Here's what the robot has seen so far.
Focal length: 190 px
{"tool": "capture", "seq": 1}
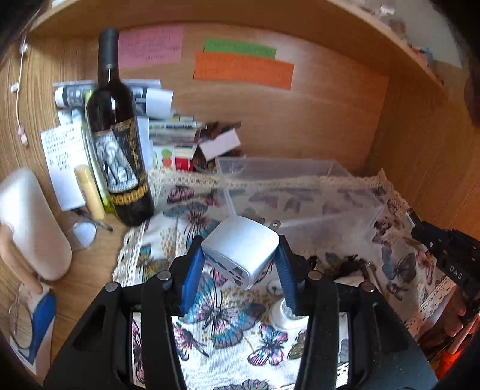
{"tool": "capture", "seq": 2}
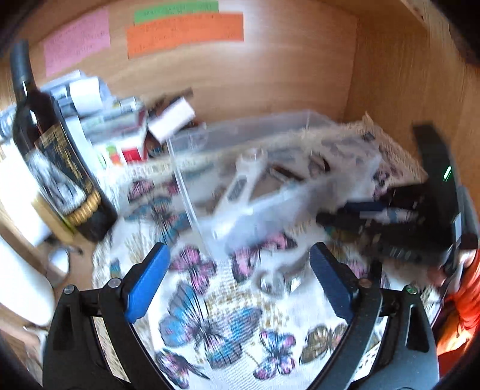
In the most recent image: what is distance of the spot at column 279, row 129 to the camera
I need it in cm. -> roughly 31.3 centimeters
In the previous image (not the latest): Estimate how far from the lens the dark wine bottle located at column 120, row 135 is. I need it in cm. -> roughly 17.8 centimeters
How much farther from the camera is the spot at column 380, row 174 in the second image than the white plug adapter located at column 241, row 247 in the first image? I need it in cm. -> 18.9 centimeters
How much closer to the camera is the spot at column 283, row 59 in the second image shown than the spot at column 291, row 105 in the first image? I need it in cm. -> 7.2 centimeters
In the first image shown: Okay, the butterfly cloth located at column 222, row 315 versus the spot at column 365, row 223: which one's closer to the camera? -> the butterfly cloth located at column 222, row 315
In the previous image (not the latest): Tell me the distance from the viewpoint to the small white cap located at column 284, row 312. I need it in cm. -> roughly 15.1 centimeters
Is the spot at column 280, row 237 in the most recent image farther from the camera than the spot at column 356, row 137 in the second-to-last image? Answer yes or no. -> no
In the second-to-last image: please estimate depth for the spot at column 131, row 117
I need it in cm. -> roughly 18.4 centimeters
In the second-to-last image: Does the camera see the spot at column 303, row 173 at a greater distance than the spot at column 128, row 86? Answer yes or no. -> yes
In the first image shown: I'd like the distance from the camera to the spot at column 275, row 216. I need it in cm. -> roughly 30.7 centimeters
